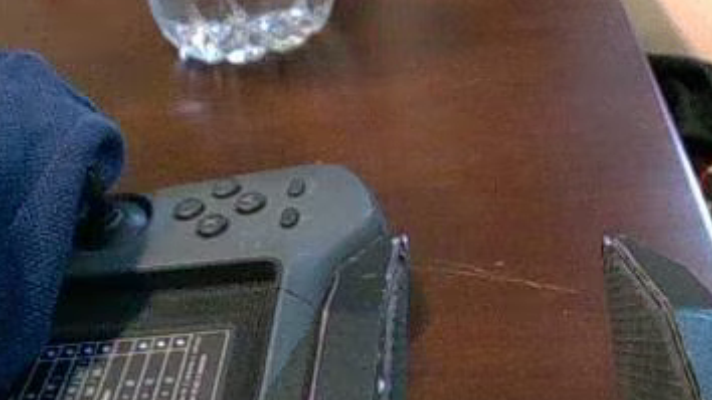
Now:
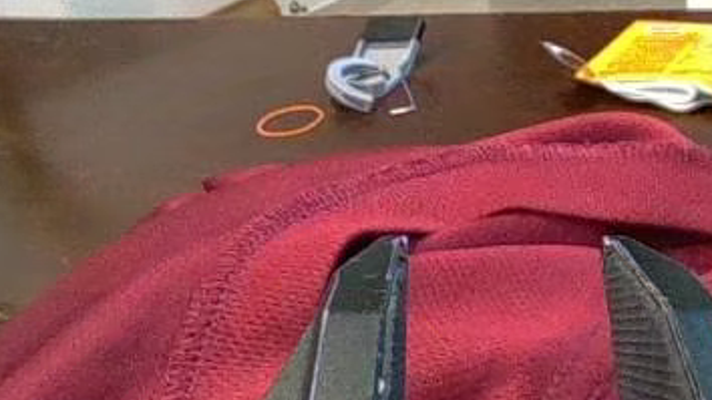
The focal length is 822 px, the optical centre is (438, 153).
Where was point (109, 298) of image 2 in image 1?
out of view
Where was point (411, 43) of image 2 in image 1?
out of view
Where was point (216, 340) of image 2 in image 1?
out of view
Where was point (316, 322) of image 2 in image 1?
on the gripper
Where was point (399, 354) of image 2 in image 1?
on the gripper
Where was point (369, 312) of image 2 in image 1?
on the gripper
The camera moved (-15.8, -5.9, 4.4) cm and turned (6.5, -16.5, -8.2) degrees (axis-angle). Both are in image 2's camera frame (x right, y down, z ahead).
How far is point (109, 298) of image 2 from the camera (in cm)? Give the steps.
Match in image 1: out of view, so can't triangulate
Depth by eye ≈ 15.3 cm
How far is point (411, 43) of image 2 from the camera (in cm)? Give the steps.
Match in image 1: out of view, so can't triangulate
Depth by eye ≈ 60.8 cm
